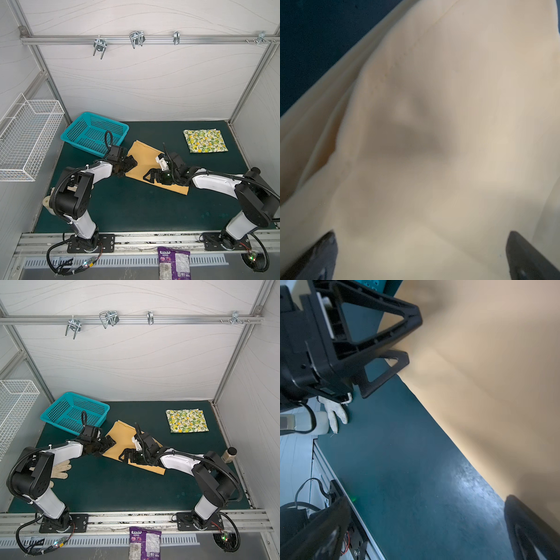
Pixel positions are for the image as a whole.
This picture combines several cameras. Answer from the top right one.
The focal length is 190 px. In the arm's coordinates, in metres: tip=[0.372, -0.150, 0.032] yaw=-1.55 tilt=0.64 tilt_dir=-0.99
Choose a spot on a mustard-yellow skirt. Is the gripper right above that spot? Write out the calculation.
Mustard-yellow skirt: pixel (446, 118)
Where the gripper would land: (397, 222)
Offset right in the picture ~ 0.035 m
Offset up in the picture ~ 0.056 m
Picture right, in the arm's axes = (cos(yaw), sin(yaw)) = (cos(-1.55), sin(-1.55)) = (0.021, -1.000)
Picture up, in the arm's axes = (-sin(yaw), cos(yaw)) = (1.000, 0.021)
Move = offset right * picture right + offset up * picture up = 0.035 * (0.021, -1.000) + 0.056 * (1.000, 0.021) = (0.057, -0.034) m
New position = tip + move = (0.372, -0.150) + (0.057, -0.034) = (0.429, -0.184) m
Distance to move = sqrt(0.057**2 + (-0.034)**2) = 0.066 m
Lined up (within 0.02 m)? 0.066 >= 0.02, so no
